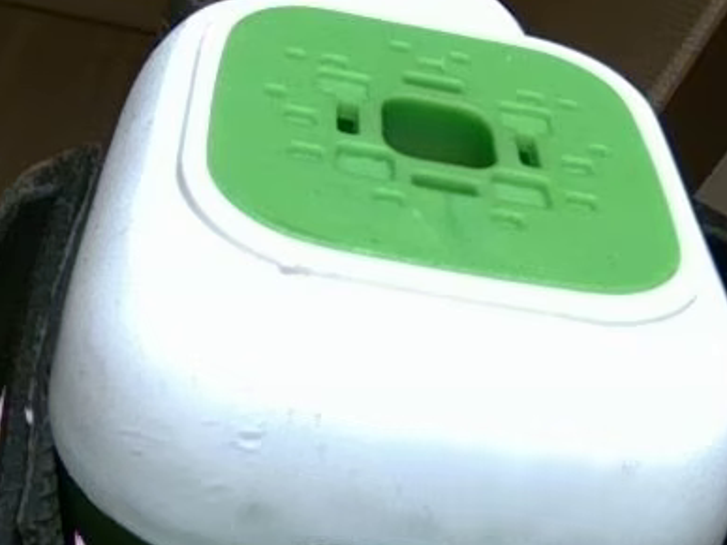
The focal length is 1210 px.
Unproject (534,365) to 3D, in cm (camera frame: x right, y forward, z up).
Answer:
(1.0, 7.7, -0.6)

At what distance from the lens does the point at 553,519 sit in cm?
7.6

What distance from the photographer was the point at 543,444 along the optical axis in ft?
0.247

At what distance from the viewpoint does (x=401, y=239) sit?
3.17 inches

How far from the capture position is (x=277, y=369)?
7.3 centimetres

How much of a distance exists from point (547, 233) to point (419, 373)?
0.050 feet

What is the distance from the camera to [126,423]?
7.5 centimetres

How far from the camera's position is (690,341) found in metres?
0.081

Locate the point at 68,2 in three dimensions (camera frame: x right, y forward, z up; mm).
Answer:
(-103, 411, 93)

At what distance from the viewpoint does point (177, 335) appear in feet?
0.244

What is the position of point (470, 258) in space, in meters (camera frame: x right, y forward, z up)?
(0.007, 0.080, 0.001)

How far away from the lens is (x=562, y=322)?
7.9 cm

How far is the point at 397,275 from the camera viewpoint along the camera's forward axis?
0.078 meters
